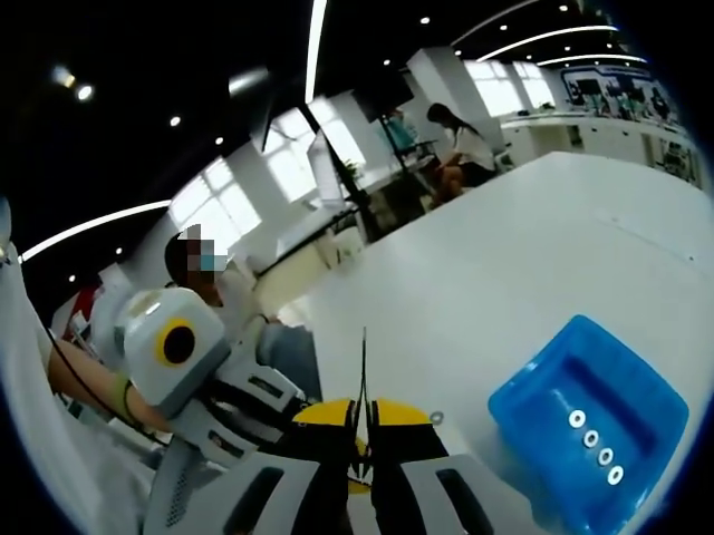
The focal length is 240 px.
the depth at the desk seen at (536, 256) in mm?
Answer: ~296 mm
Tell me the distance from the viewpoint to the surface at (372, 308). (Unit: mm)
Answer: ~410 mm
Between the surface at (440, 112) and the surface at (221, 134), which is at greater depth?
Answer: The surface at (221, 134)
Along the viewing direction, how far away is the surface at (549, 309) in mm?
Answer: ~218 mm
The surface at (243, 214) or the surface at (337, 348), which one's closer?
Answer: The surface at (337, 348)
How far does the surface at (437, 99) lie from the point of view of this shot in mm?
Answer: ~2875 mm
